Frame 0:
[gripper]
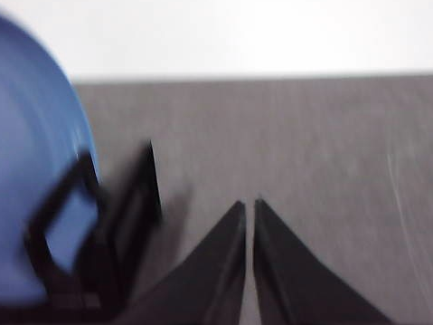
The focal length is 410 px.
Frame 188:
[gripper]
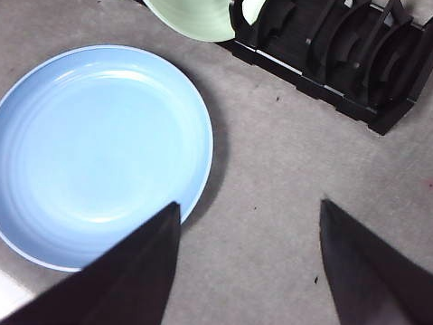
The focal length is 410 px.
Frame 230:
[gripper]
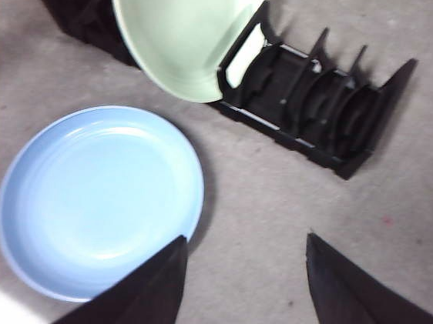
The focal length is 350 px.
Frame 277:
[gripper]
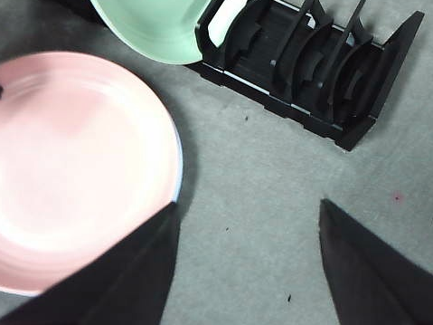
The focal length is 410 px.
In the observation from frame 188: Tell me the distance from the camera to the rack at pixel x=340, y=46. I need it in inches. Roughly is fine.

Around 16 in.

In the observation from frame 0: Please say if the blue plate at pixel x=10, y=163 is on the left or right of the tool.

Left.

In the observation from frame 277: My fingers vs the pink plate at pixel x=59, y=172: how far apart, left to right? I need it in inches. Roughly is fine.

Left 7 in.

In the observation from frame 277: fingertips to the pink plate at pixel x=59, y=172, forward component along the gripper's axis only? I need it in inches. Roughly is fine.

Around 9 in.

